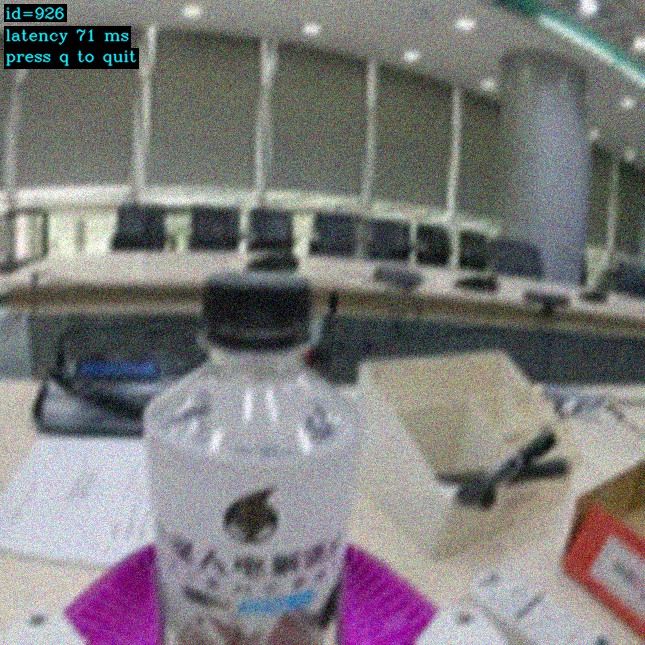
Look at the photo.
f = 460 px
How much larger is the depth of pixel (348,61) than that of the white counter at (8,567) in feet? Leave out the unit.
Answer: 15.8
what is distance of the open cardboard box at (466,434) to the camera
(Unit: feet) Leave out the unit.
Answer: 1.5
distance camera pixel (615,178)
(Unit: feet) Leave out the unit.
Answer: 23.9
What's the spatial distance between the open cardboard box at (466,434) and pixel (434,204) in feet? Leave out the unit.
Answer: 19.4
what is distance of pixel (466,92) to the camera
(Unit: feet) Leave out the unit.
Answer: 18.9
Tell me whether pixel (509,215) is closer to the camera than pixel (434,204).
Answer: yes
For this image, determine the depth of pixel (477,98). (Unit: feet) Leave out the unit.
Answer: 19.2
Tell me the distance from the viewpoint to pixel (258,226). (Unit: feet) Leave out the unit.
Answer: 16.3
